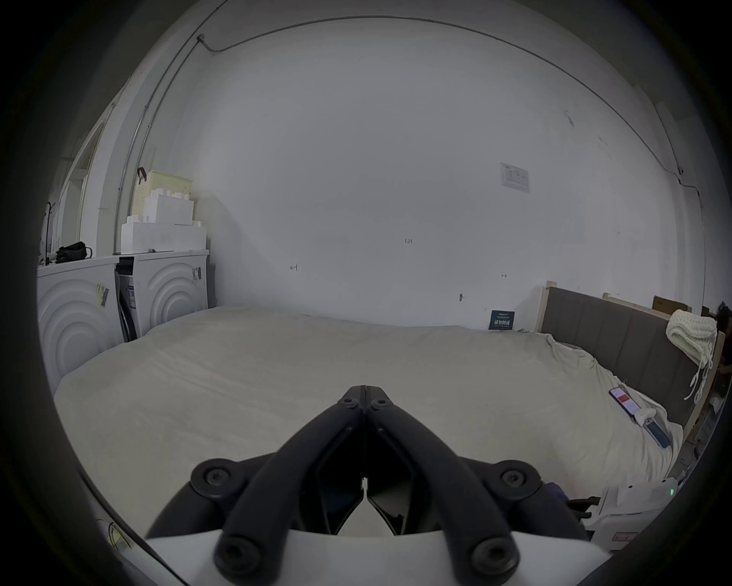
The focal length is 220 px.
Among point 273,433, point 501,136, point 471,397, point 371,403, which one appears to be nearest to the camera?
point 371,403

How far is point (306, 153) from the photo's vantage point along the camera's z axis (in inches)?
43.09

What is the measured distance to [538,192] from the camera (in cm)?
101.4

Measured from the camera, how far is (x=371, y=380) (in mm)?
588

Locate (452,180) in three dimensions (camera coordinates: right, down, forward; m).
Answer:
(0.489, -0.647, 1.065)

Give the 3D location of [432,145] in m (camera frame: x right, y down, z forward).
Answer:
(0.383, -0.865, 1.036)

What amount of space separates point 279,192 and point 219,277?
707 millimetres

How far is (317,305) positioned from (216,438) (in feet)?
3.18

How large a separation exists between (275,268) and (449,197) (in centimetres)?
109.7

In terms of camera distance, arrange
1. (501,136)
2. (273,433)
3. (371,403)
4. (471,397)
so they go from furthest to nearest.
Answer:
(501,136) > (471,397) > (273,433) > (371,403)

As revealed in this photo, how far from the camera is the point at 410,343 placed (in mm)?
897

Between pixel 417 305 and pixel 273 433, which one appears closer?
pixel 273 433

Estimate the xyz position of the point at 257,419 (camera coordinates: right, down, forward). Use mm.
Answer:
(-235, 271, 376)

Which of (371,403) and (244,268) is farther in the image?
(244,268)

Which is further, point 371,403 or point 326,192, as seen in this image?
point 326,192

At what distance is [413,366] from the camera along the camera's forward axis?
2.274ft

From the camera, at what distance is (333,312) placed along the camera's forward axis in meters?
1.24

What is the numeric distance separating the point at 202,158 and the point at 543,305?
266.2 centimetres

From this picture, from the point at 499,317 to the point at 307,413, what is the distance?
121.7 cm

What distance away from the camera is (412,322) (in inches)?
47.71

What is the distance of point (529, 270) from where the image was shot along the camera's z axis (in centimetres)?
110.8

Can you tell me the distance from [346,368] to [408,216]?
2.826 ft

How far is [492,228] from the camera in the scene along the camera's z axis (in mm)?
1091
